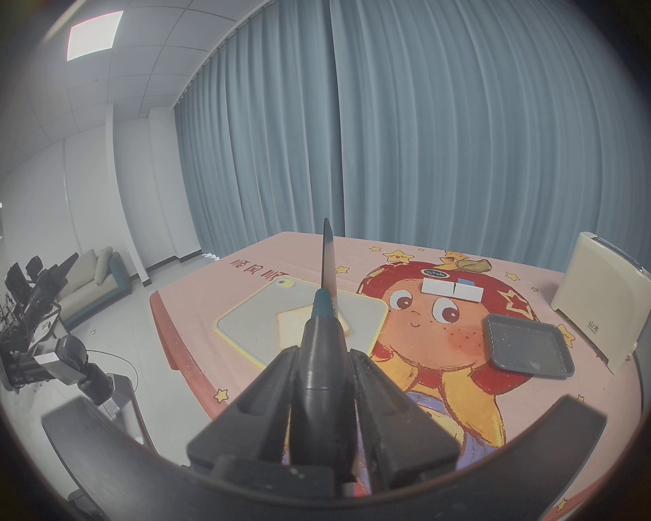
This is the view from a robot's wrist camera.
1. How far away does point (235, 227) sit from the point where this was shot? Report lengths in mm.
Looks like 1941 millimetres.
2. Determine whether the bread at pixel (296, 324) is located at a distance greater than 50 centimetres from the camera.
No
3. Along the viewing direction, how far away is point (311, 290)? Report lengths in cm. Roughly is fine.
35 centimetres, roughly.
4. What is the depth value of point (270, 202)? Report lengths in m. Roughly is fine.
About 1.49 metres from the camera.
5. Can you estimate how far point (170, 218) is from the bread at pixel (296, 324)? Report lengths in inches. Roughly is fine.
It comes to 142 inches.
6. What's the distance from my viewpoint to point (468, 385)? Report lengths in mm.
Roughly 139 millimetres.
